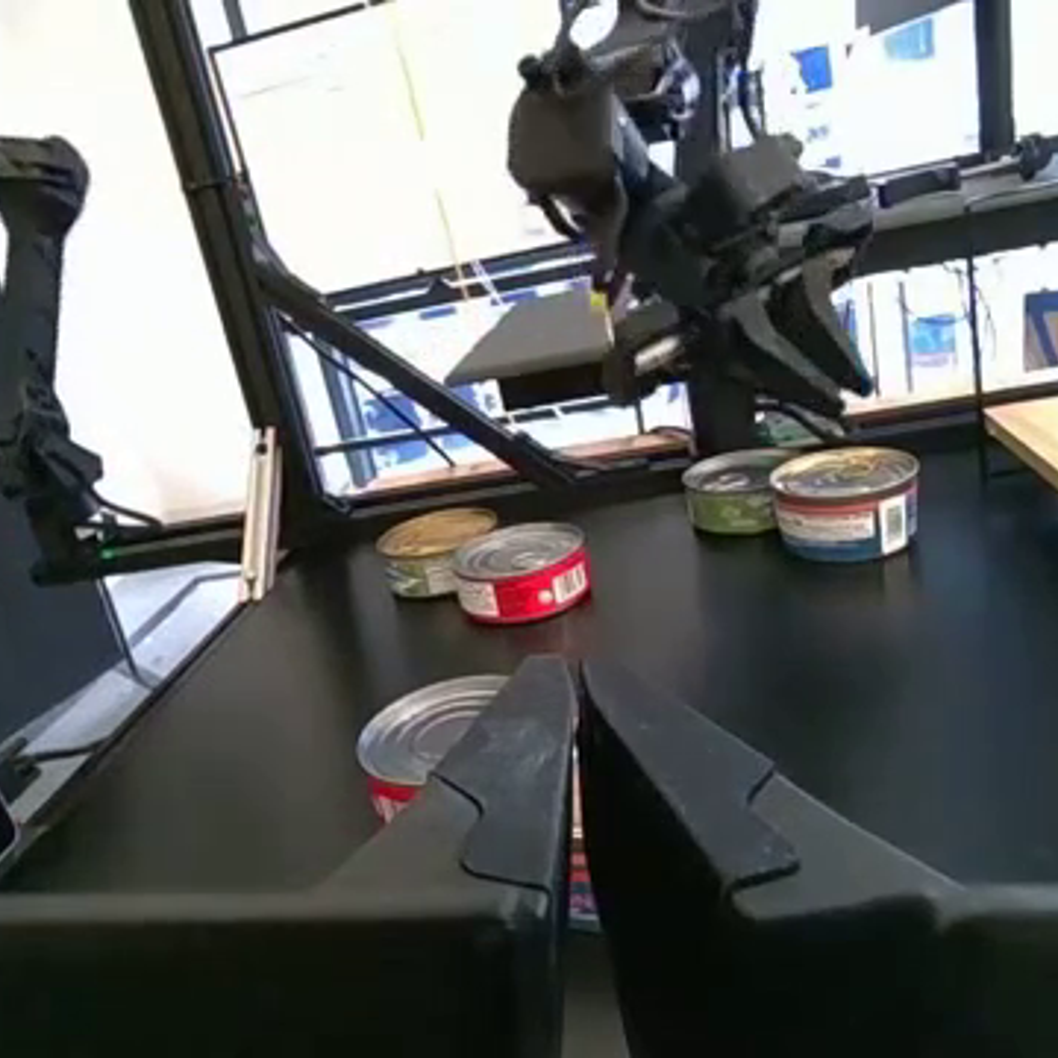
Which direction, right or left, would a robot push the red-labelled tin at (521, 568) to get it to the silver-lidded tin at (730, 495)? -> right
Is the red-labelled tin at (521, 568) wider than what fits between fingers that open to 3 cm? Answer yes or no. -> Yes
